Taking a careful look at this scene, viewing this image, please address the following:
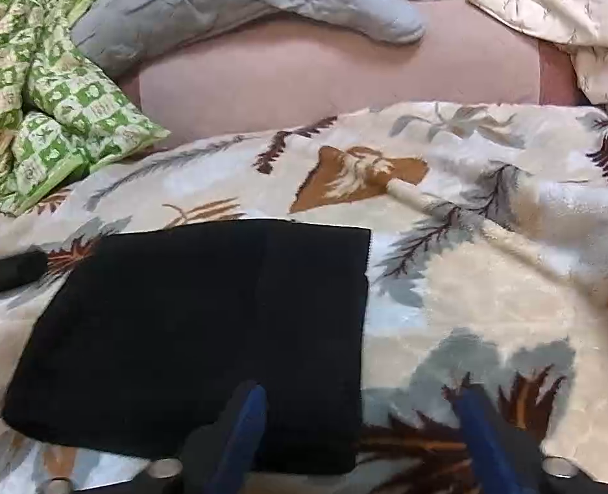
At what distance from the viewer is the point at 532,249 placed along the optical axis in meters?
0.236

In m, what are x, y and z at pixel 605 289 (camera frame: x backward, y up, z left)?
(-0.176, -0.020, -0.167)

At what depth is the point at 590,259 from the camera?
0.195 metres

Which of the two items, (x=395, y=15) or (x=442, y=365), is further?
(x=395, y=15)

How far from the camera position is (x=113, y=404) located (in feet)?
0.565

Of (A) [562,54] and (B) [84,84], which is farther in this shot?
(B) [84,84]

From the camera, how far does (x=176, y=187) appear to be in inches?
17.07

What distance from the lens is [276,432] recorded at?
14.8cm

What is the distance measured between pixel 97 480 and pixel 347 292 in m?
0.169

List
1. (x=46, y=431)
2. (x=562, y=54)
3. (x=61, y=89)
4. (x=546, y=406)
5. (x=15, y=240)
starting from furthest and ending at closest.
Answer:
(x=61, y=89) → (x=562, y=54) → (x=15, y=240) → (x=46, y=431) → (x=546, y=406)

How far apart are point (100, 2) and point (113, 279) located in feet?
2.126

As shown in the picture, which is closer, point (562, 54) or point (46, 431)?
point (46, 431)

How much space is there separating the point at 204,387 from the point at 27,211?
1.602ft

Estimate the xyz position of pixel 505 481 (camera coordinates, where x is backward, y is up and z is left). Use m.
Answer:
(-0.066, -0.049, -0.041)

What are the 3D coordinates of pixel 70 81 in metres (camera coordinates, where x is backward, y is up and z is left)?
(-0.525, 0.270, 0.382)

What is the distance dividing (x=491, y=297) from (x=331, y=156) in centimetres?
23.0

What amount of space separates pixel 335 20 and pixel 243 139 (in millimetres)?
207

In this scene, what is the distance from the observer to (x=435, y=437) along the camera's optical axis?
0.158 m

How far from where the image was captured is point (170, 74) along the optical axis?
582 mm

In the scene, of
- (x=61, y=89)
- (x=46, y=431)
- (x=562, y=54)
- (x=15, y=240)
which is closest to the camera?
(x=46, y=431)

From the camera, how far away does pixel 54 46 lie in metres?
0.538

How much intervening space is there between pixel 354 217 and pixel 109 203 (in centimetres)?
30.7

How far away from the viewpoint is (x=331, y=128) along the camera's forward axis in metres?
0.495
